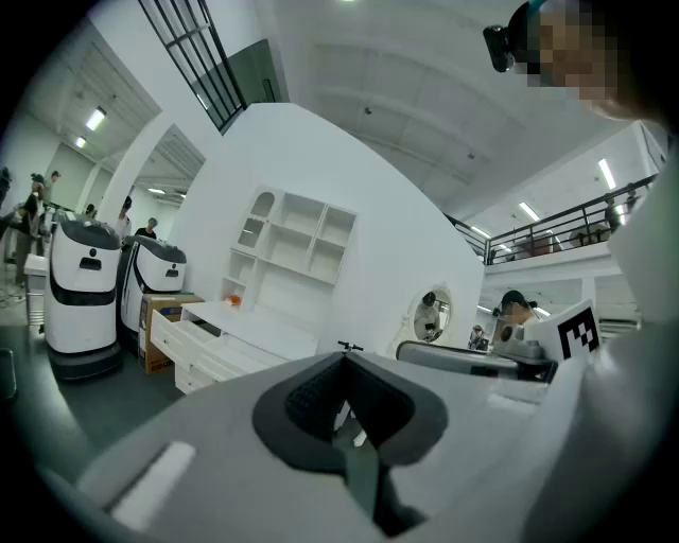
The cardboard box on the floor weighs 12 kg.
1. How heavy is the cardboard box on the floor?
The cardboard box weighs 12 kg.
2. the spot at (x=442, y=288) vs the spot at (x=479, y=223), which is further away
spot at (x=479, y=223)
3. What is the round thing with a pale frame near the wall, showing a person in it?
It is a mirror.
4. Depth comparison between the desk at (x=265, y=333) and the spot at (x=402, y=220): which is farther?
spot at (x=402, y=220)
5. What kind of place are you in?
A large indoor workspace with white walls
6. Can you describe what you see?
My dark gripper is in front of me in a big white hall, with a white desk and shelves against the wall, tall white and black machines on the left, and several people around.
